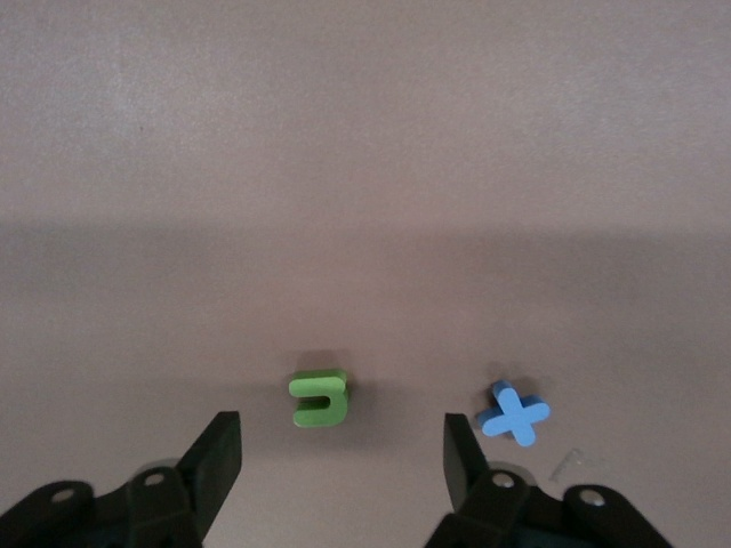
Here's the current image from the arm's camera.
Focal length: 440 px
### Along the viewing direction, how far away is pixel (8,312)?
Options: 4.7 cm | 18.6 cm | 9.4 cm | 2.4 cm
18.6 cm

### From the camera, how far is pixel (15,289)?
Options: 18.4 cm | 38.8 cm
18.4 cm

### Pixel (334,43) is how far from the camera?
Options: 25.8 cm | 16.3 cm
16.3 cm

### Guess how far pixel (711,27) is from the lens.
Options: 3.7 cm | 33.9 cm | 7.7 cm | 16.2 cm
16.2 cm

### Not the pixel distance, the real one: how far is pixel (711,27) from pixel (15,289)?
Options: 29.1 cm | 62.7 cm
29.1 cm

### I'd like to know the distance between pixel (433,445) and pixel (217,314).
Options: 2.9 cm | 11.3 cm | 22.2 cm | 5.7 cm
11.3 cm

### Find the distance between pixel (705,279) and the camera.
Options: 9.2 cm | 36.9 cm | 4.6 cm | 18.4 cm
18.4 cm

